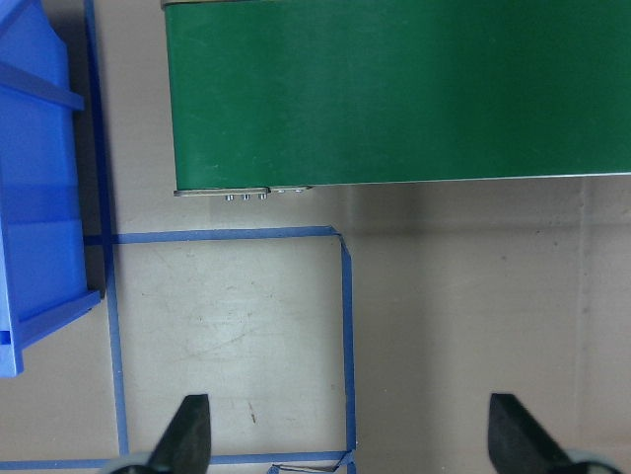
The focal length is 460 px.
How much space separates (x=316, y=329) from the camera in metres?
0.47

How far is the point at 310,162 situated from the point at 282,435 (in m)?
0.29

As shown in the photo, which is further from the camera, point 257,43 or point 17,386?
point 17,386

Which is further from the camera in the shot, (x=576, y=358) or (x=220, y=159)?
(x=576, y=358)

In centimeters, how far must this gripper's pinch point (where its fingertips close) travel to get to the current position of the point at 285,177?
25.2

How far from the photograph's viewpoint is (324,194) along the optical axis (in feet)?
1.50

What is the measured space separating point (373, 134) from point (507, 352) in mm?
271

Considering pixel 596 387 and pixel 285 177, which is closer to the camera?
pixel 285 177

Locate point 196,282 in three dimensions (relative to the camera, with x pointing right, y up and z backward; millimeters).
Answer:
(-123, -45, -465)

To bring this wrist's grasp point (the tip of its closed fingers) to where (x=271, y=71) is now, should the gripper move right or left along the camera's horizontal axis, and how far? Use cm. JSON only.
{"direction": "left", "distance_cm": 5.1}

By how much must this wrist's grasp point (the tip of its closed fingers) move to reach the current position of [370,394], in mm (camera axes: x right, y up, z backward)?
(42, -105, -319)

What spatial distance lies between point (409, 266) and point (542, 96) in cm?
19.3

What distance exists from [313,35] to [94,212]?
0.897 ft

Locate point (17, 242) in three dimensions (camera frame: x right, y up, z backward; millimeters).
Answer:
(-230, -3, -349)

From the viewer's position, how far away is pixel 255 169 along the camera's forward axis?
0.38 metres

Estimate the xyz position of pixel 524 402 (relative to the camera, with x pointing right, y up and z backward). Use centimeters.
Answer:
(21.7, -17.2, -48.1)

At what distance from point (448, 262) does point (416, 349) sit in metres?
0.10

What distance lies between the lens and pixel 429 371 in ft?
1.56

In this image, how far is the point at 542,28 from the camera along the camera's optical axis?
0.38m

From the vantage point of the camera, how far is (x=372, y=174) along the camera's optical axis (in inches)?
15.10

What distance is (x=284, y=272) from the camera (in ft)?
1.52

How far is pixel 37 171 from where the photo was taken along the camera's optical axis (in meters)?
0.38

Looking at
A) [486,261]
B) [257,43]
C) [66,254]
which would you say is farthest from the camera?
[486,261]

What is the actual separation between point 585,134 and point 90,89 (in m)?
0.45

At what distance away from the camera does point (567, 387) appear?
48.0 cm

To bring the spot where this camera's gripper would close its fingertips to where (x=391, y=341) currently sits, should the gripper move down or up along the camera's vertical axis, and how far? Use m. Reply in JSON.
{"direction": "down", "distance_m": 0.048}

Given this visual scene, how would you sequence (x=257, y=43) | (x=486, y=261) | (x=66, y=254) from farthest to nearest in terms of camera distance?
(x=486, y=261) > (x=66, y=254) > (x=257, y=43)
